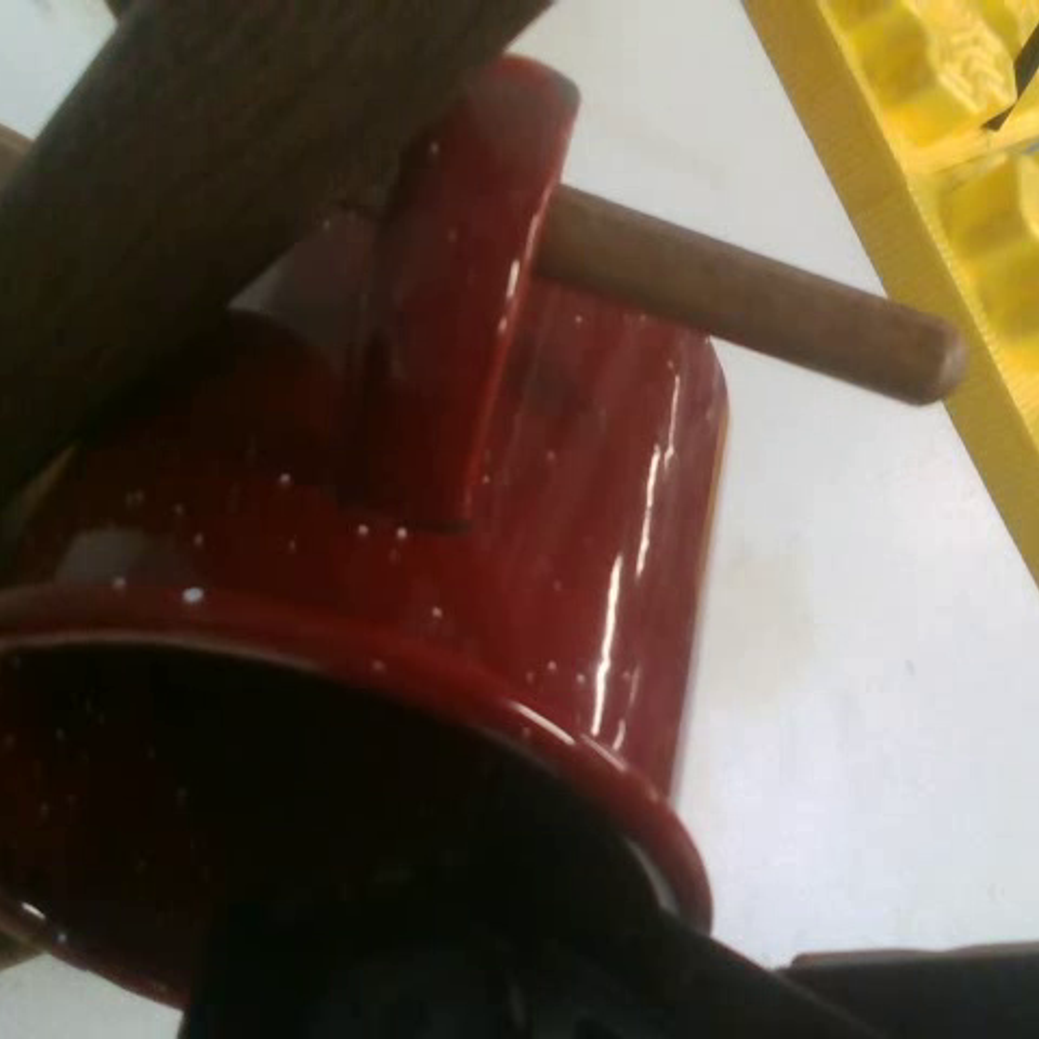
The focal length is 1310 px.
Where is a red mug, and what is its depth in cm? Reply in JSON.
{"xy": [349, 605], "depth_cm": 12.5}
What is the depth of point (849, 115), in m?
0.764
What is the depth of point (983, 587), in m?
0.469
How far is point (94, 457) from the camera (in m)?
0.148
